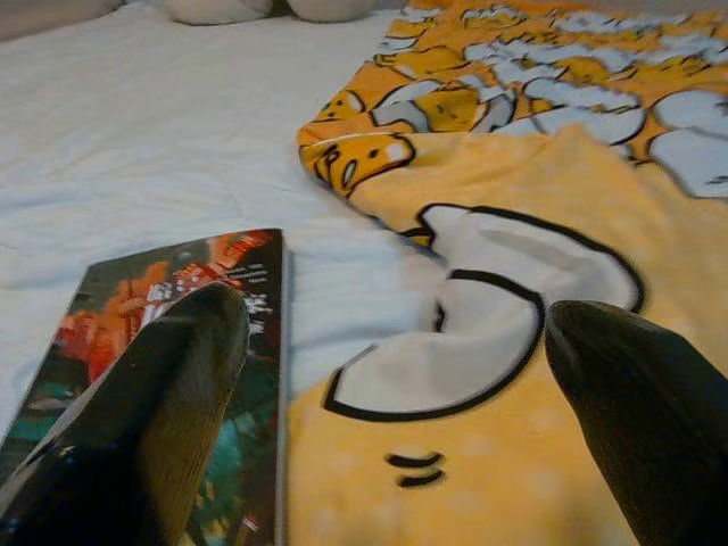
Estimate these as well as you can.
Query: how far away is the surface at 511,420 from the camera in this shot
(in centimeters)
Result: 18.7 centimeters
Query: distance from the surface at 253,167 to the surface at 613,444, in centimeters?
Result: 41.8 centimeters
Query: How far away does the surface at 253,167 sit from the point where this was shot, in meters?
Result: 0.447 meters
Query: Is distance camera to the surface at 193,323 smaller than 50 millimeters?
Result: no
